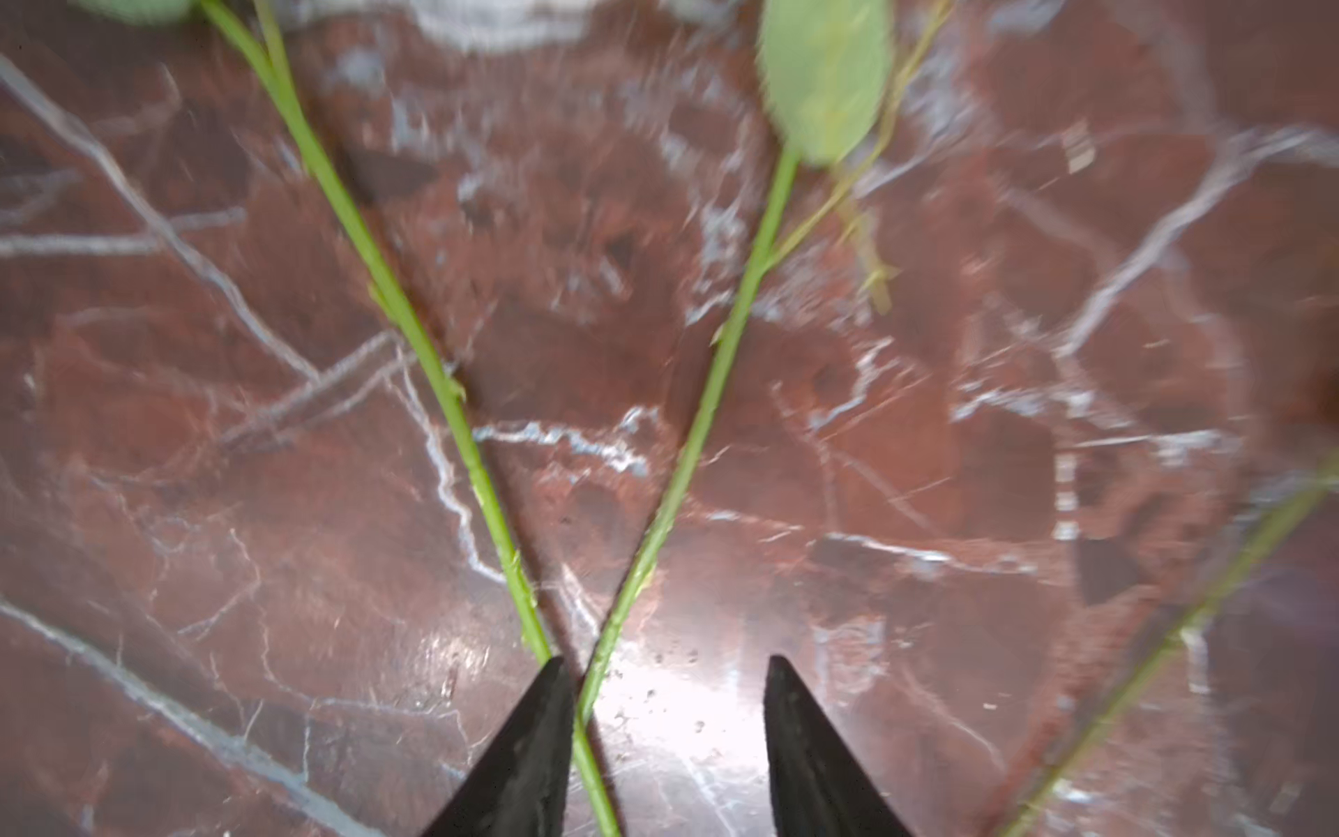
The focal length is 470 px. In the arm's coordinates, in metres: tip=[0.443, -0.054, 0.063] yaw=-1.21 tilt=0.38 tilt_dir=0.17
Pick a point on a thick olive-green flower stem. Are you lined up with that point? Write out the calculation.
Thick olive-green flower stem: pixel (760, 259)
Going straight down, the gripper lands at: (649, 579)
Gap right in the image ≈ 0.031 m
Gap up in the image ≈ 0.089 m
Image right, in the arm's axes = (cos(yaw), sin(yaw)) = (cos(-1.21), sin(-1.21)) = (0.353, -0.936)
Image up, in the arm's axes = (-sin(yaw), cos(yaw)) = (0.936, 0.353)
Move = gap right × image right + gap up × image up = 0.031 × (0.353, -0.936) + 0.089 × (0.936, 0.353) = (0.094, 0.002) m
New position = tip + move = (0.443, -0.054) + (0.094, 0.002) = (0.537, -0.052) m
Length of the move = √(0.094² + 0.002²) = 0.094 m
Lined up (within 0.02 m)? 0.094 ≥ 0.02, so no
